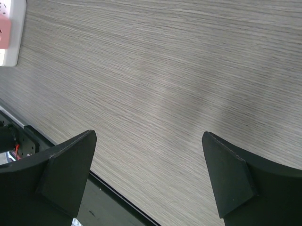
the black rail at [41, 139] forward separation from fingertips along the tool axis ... 13.1cm.
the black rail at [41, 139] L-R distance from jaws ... Left: 24.1cm.
